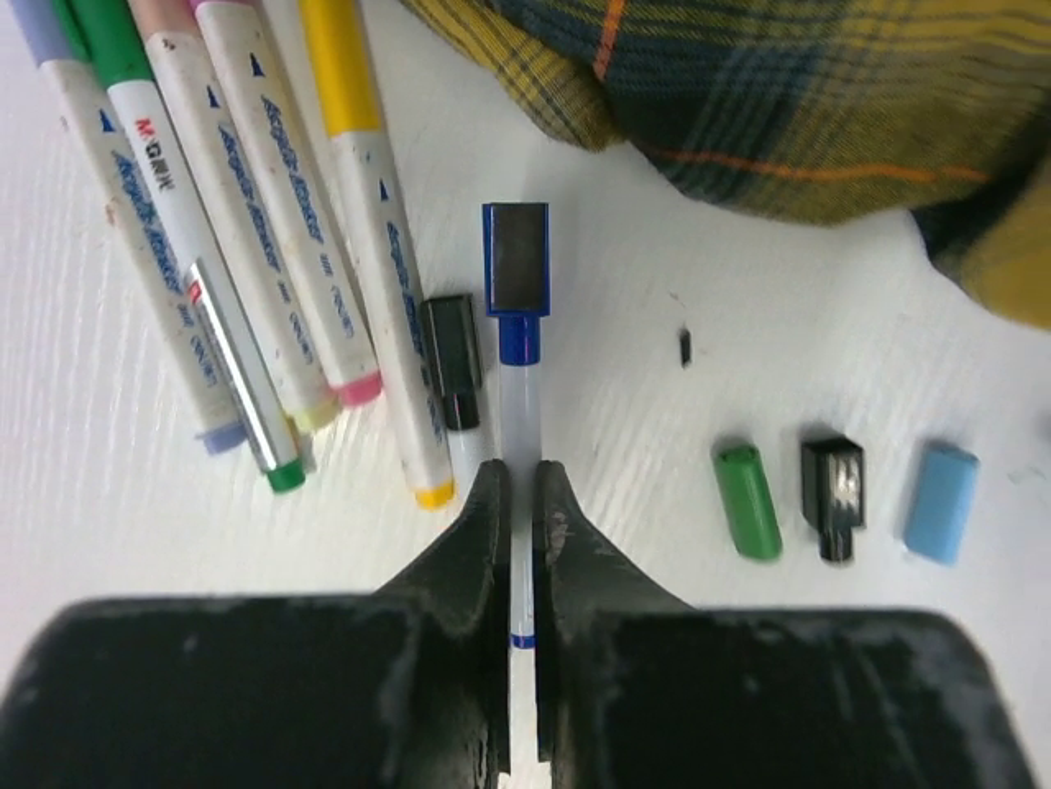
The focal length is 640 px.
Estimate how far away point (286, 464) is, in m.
0.161
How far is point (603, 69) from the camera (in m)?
0.103
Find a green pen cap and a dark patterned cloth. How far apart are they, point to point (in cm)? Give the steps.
Green pen cap: pixel (739, 467), depth ≈ 16.6 cm
Dark patterned cloth: pixel (797, 110), depth ≈ 11.3 cm
Offset across the image ≈ 7.0 cm
Depth offset = 16.6 - 11.3 = 5.3 cm
Total distance = √(offset across the image² + depth offset²) = √(7.0² + 5.3²) = 8.8 cm
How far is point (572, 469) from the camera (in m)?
0.173
